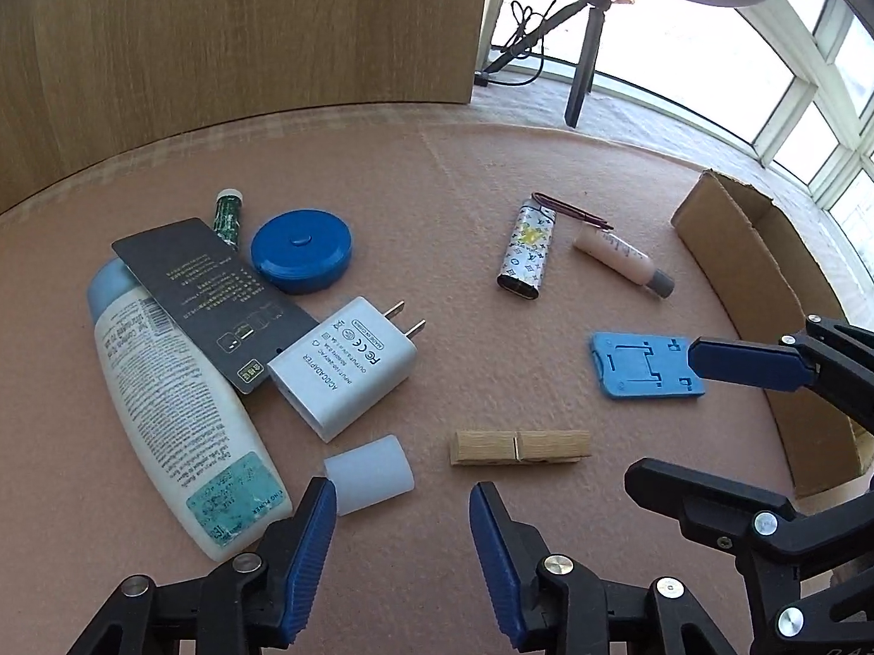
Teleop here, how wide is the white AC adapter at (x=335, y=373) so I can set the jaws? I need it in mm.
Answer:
Around 49 mm, I'd say.
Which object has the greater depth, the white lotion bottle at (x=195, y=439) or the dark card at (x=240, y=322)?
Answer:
My answer is the dark card.
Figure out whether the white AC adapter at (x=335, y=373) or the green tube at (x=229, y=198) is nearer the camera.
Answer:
It looks like the white AC adapter is nearer.
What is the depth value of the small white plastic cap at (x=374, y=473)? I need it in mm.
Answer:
135 mm, roughly.
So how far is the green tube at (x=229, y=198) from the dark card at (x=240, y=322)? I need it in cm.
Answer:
They're about 8.8 cm apart.
